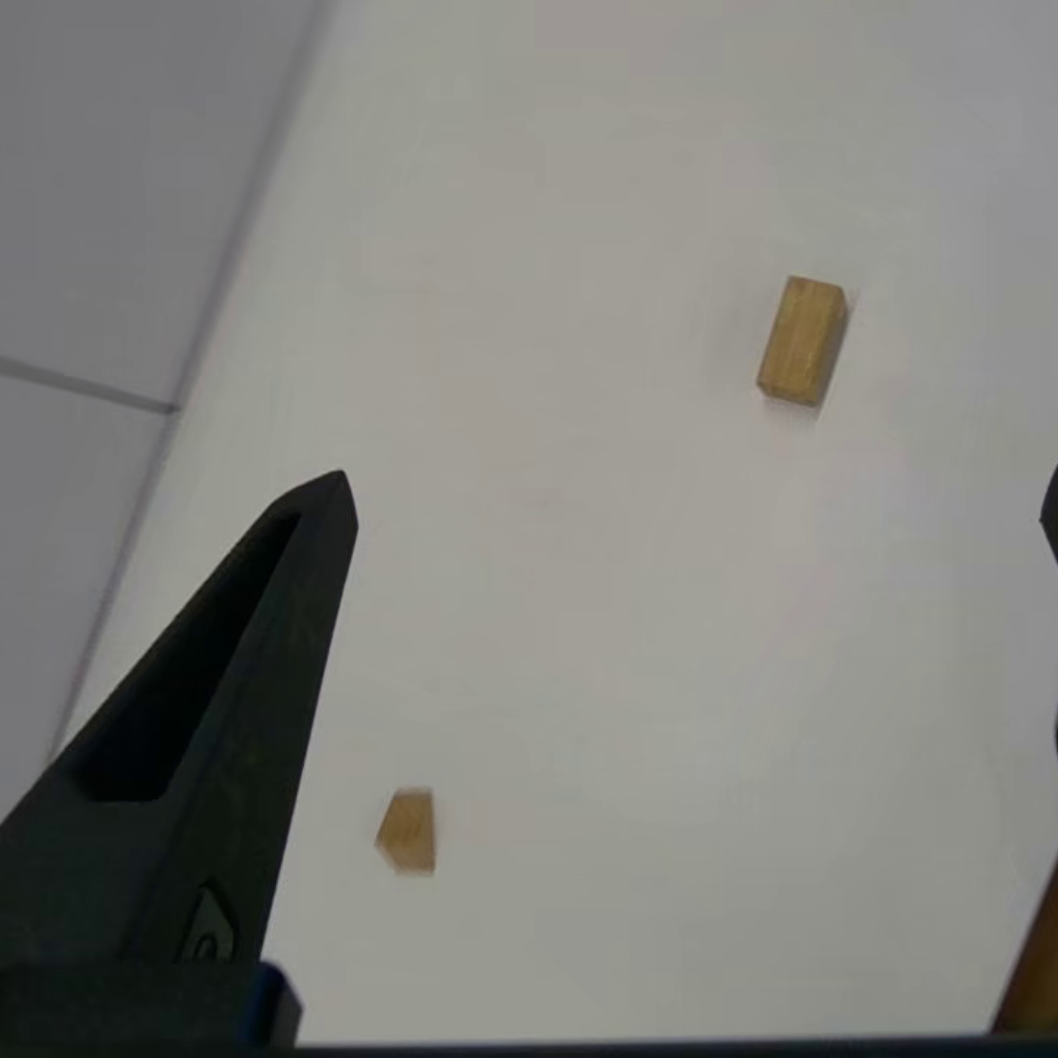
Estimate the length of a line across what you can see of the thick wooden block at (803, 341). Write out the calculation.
Real size ≈ 6.2 cm
Edge pixels: (786, 399), (822, 282)
Apparent size = √((822 - 786)² + (399 - 282)²) = 122 px
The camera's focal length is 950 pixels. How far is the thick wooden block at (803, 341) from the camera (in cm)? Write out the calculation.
Distance = focal length · real size / apparent size = 950 · 6.2 / 122 = 48.3 cm
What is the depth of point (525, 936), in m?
0.543
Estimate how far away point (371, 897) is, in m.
0.572
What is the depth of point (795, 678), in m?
0.512
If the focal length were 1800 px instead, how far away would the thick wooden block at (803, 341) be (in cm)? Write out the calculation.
Distance = focal length · real size / apparent size = 1800 · 6.2 / 122 = 91.5 cm
